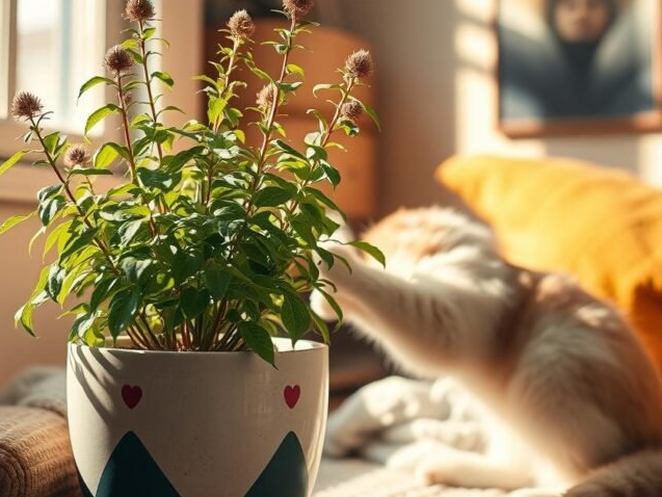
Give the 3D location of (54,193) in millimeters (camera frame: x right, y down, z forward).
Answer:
(-242, -48, 755)

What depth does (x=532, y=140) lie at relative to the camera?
2040 millimetres

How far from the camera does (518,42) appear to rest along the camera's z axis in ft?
6.70

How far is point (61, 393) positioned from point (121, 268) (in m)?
0.39

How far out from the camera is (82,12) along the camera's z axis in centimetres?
157

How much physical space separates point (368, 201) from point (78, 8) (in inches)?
31.5

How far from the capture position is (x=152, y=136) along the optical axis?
0.76m

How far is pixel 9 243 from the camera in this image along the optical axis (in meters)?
1.29

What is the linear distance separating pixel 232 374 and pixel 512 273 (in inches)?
24.7

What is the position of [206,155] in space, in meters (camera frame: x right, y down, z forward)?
(-0.11, -0.08, 0.78)

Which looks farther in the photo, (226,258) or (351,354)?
(351,354)

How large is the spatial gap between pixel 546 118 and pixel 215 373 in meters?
1.46

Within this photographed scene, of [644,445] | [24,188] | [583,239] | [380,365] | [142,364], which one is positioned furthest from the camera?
[380,365]

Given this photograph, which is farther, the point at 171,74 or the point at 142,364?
the point at 171,74

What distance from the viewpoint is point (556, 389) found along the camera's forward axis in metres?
1.09

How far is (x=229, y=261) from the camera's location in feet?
2.46

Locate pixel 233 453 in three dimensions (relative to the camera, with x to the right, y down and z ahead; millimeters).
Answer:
(-84, 177, 748)

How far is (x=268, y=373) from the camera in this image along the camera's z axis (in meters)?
0.77

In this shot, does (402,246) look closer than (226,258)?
No

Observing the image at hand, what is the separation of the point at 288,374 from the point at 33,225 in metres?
0.73

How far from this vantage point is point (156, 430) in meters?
0.74

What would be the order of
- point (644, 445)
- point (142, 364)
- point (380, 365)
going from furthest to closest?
point (380, 365) → point (644, 445) → point (142, 364)

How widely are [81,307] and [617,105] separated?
148 cm
